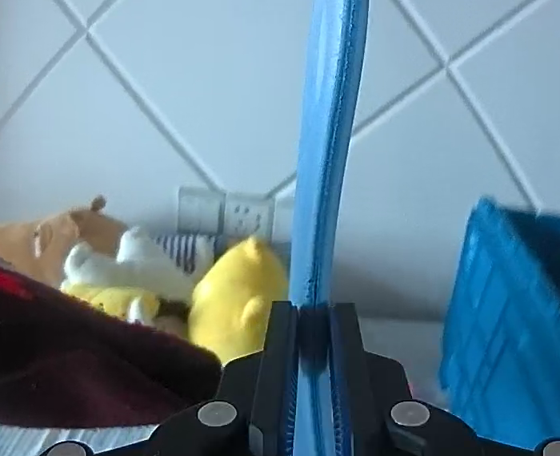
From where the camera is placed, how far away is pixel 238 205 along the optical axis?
82.7cm

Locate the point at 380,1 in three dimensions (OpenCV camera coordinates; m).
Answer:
(0.149, -0.340, 0.679)

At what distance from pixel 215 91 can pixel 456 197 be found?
0.436 metres

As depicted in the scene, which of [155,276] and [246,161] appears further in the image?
[246,161]

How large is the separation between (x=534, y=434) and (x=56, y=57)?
0.841m

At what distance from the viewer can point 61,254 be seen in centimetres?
67.2

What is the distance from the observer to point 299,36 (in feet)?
2.339

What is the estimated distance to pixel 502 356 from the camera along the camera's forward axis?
1.257ft

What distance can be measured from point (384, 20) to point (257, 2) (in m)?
0.196

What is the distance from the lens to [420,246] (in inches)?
33.16

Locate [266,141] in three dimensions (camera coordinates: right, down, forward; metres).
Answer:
(-0.022, -0.138, 0.786)

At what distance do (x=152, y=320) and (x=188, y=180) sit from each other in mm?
337

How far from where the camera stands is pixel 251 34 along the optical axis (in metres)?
0.716

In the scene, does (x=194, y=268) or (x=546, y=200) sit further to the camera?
(x=546, y=200)

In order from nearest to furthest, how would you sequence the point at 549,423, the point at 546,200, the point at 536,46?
1. the point at 549,423
2. the point at 536,46
3. the point at 546,200

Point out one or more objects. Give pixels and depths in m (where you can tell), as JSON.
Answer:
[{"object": "blue crate", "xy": [516, 337], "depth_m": 0.364}, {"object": "blue boomerang", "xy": [324, 217]}]

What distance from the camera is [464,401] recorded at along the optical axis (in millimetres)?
455

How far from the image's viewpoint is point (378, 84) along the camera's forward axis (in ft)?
2.409
